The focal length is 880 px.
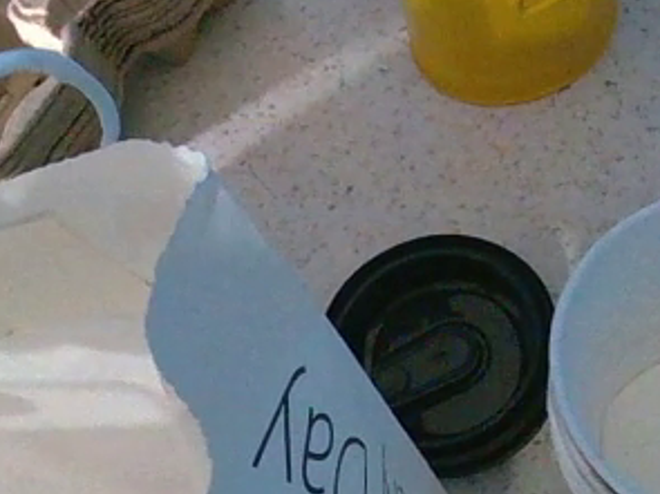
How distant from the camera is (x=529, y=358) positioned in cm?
32.3

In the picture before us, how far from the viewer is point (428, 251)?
34.9 cm

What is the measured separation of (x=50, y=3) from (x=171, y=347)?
353mm

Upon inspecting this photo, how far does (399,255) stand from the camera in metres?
0.352

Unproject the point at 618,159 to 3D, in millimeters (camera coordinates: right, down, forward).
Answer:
(119, -36, 394)

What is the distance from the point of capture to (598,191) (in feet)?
1.278

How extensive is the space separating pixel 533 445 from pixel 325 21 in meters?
0.243

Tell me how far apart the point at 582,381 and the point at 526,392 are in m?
0.072

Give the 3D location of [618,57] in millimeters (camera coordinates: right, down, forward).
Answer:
(125, -83, 416)

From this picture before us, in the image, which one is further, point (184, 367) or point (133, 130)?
point (133, 130)

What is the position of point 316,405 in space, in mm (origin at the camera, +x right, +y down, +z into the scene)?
(-2, 25, 137)

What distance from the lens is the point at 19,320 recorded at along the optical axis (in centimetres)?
15.4

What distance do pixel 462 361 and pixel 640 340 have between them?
79 millimetres

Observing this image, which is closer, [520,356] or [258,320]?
[258,320]

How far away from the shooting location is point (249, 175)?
44.1 centimetres

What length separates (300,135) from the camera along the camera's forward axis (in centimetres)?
44.2

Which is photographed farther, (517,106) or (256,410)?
(517,106)

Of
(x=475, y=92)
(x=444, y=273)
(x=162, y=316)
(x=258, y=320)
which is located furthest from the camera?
(x=475, y=92)

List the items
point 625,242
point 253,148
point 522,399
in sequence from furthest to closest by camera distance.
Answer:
point 253,148 → point 522,399 → point 625,242

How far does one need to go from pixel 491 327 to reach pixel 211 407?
249 millimetres

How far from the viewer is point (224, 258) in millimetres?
116

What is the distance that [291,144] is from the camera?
0.441 metres

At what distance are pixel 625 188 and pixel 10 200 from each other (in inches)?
12.35
